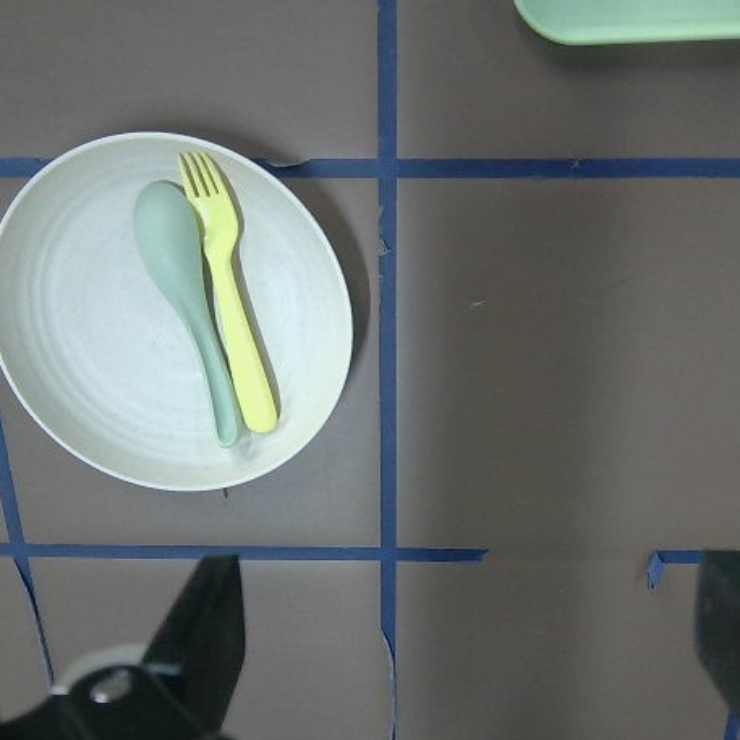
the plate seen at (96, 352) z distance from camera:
440 mm
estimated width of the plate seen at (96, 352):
197 mm
